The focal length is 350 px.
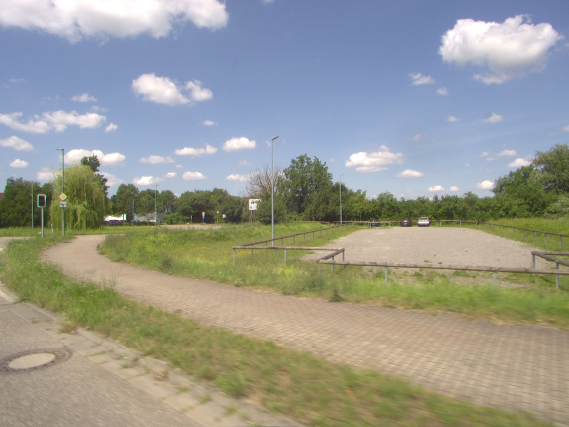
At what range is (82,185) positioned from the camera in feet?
152

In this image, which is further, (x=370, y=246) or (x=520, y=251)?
(x=370, y=246)

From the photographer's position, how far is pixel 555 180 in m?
64.0

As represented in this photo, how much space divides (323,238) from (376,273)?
21528 millimetres

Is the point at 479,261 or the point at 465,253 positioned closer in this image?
the point at 479,261

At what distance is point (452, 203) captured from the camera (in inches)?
2534

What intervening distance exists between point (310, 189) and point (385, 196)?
16255 mm

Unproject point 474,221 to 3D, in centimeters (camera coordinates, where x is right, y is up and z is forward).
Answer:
(3307, -132, 6280)

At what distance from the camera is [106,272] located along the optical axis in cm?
1050

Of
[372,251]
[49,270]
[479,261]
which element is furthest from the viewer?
[372,251]

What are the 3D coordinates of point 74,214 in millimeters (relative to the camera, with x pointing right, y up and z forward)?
(-28293, -104, 45566)

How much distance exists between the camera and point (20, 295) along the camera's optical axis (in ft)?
22.2

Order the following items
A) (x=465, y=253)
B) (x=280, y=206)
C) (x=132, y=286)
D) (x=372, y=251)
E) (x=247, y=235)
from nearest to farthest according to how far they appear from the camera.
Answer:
(x=132, y=286)
(x=465, y=253)
(x=372, y=251)
(x=247, y=235)
(x=280, y=206)

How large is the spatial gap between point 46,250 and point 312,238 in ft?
79.4

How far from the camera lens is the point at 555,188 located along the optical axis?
6335cm

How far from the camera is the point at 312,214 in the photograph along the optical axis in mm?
72266

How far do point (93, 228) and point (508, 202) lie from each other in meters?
66.4

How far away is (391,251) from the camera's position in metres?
23.7

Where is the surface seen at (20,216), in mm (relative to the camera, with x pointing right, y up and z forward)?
(-46677, -405, 59361)

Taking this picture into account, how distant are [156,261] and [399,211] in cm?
6170

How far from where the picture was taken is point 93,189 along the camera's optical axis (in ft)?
160

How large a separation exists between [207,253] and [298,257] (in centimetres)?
605

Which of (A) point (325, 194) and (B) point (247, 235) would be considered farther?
(A) point (325, 194)
